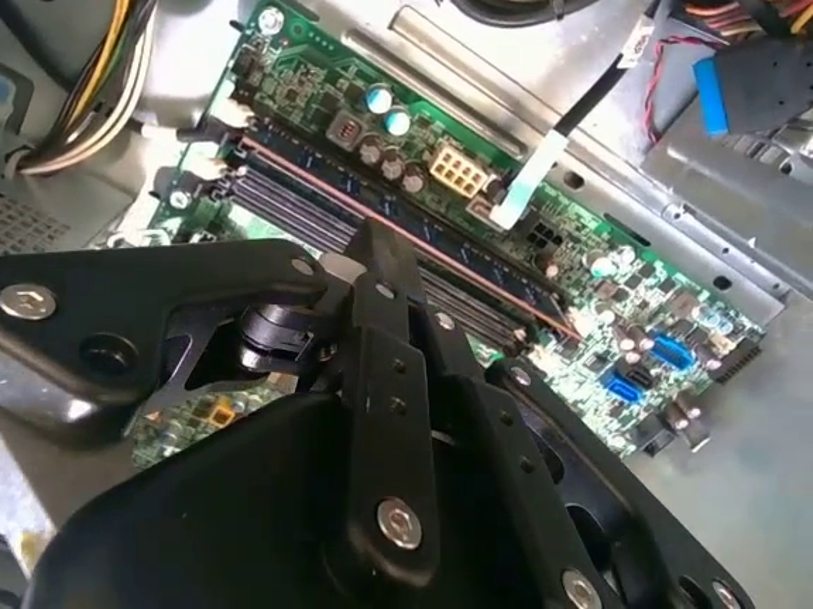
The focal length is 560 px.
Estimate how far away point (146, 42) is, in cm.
19.0
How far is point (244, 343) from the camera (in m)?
0.106
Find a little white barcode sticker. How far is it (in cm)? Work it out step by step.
Pixel: (638, 38)
Endpoints: (623, 68), (650, 18)
Size in pixels = sqrt((650 - 623)^2 + (68 - 18)^2) = 57 px
Real size ≈ 1.7 cm
Depth = focal length * real size / size in pixels = 560 * 1.7 / 57 = 16.7 cm
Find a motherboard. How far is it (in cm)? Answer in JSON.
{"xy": [340, 144], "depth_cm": 19.3}
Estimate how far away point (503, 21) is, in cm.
19.0
